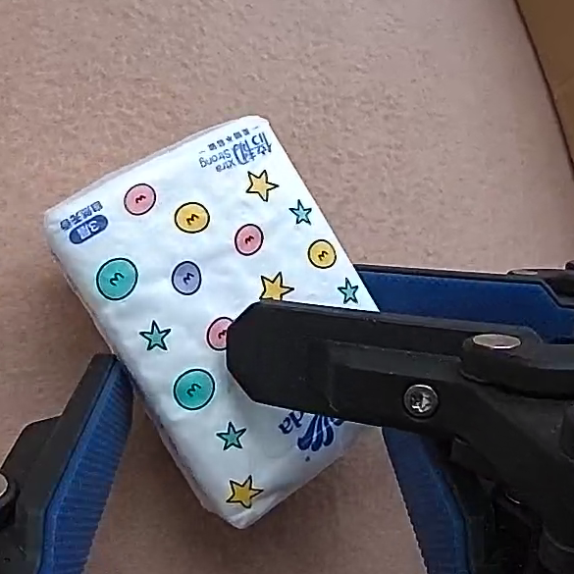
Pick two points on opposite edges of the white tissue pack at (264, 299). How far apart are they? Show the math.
True size ≈ 4.9 cm
Opposite edges: (131, 379), (345, 251)
Apparent size = sqrt((345 - 131)^2 + (379 - 251)^2) = 249 px
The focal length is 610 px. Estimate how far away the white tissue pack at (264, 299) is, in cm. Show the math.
Distance = focal length * true size / apparent size = 610 * 4.9 / 249 = 12.0 cm
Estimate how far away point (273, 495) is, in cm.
10.8
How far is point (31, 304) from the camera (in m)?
0.132
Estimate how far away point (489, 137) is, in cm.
23.7
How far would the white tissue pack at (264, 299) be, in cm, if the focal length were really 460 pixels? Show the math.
Distance = focal length * true size / apparent size = 460 * 4.9 / 249 = 9.1 cm
